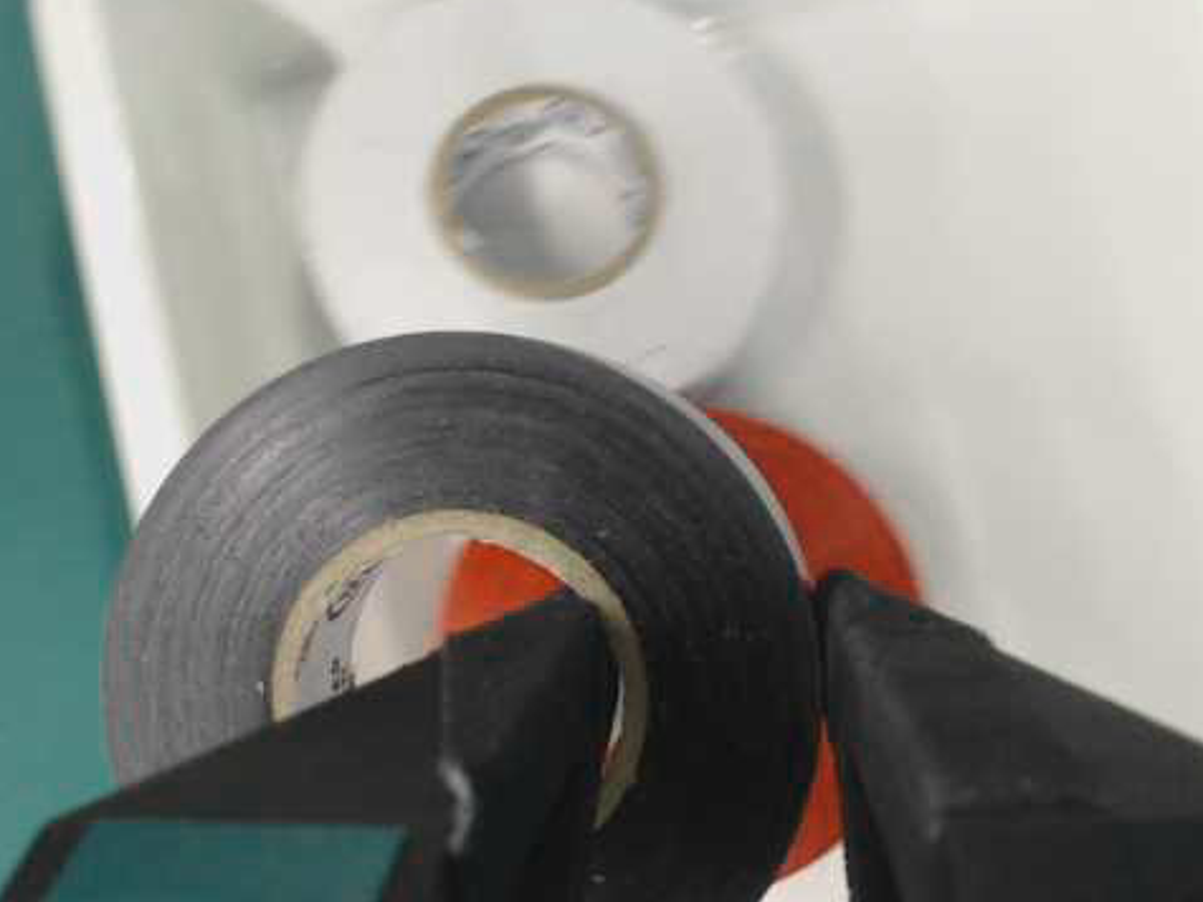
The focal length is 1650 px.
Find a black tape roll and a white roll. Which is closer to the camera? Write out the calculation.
Black tape roll: at (401, 426), depth ≈ 14.5 cm
White roll: at (535, 160), depth ≈ 27.9 cm
Comparison: 14.5 < 27.9
Closer: black tape roll
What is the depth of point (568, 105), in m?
0.265
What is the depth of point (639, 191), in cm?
26.7
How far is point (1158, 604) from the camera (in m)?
0.275
